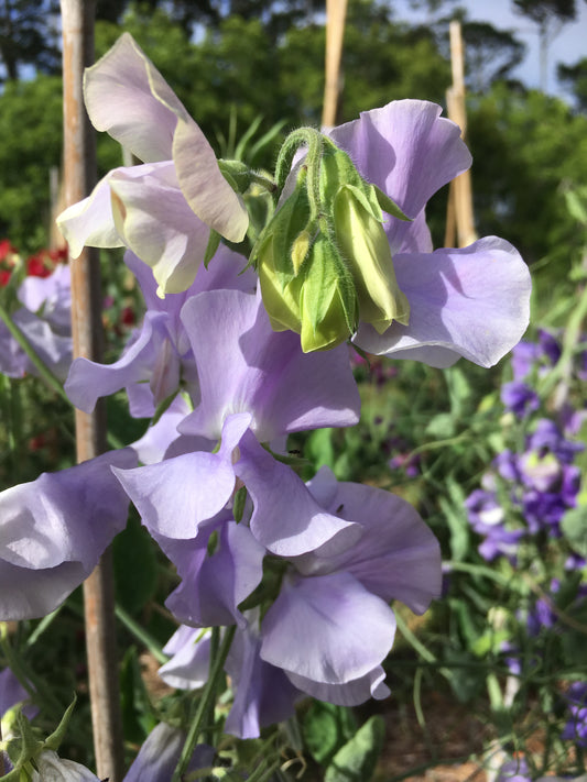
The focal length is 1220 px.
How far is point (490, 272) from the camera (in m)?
0.227
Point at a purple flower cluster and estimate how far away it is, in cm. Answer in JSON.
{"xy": [529, 465], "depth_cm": 64.1}
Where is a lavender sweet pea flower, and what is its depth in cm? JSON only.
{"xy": [438, 278], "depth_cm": 22.9}
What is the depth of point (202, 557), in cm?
23.4
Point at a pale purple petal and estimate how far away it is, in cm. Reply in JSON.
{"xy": [162, 132], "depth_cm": 21.4}
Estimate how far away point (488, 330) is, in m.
0.222
